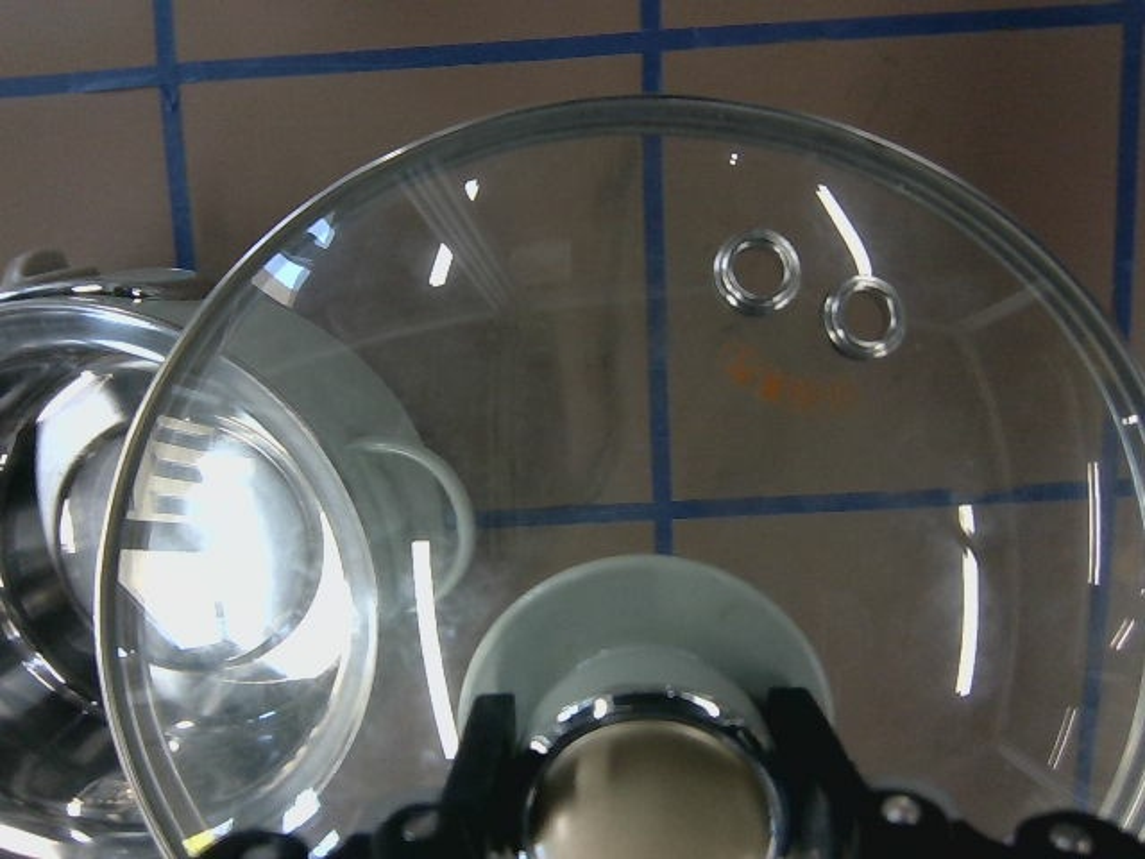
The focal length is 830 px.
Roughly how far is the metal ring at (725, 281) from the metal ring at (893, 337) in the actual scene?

49 millimeters.

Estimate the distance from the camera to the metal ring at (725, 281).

220 millimeters.

